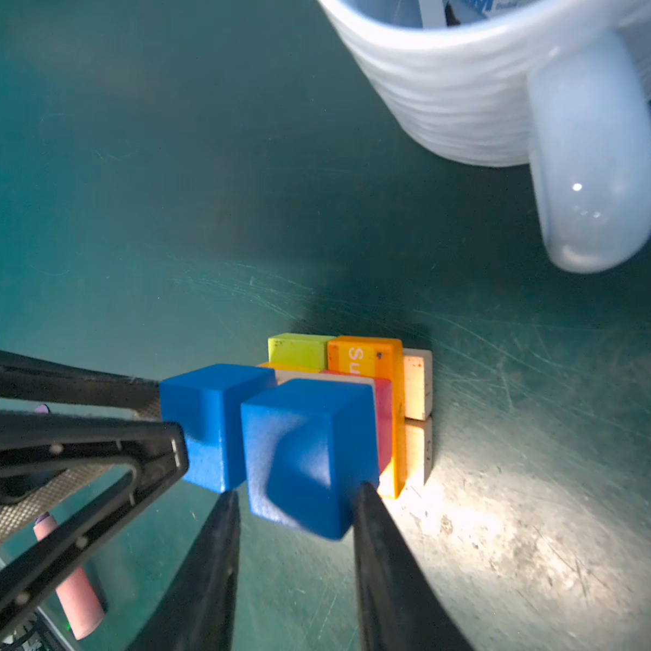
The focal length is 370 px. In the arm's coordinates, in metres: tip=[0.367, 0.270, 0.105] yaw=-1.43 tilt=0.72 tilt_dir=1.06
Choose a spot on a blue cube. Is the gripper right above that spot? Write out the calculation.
Blue cube: at (310, 426)
Where the gripper would land: (284, 505)
Error right in the picture: about 0.008 m
Error up in the picture: about 0.022 m
Picture right, in the arm's axes = (cos(yaw), sin(yaw)) = (cos(-1.43), sin(-1.43)) = (0.140, -0.990)
Picture up, in the arm's axes = (-sin(yaw), cos(yaw)) = (0.990, 0.140)
Move = error right * picture right + error up * picture up = 0.008 * (0.140, -0.990) + 0.022 * (0.990, 0.140) = (0.023, -0.005) m
New position = tip + move = (0.367, 0.270) + (0.023, -0.005) = (0.390, 0.265) m
Length of the move = sqrt(0.023^2 + (-0.005)^2) = 0.024 m
Lined up (within 0.02 m)? 0.024 >= 0.02, so no
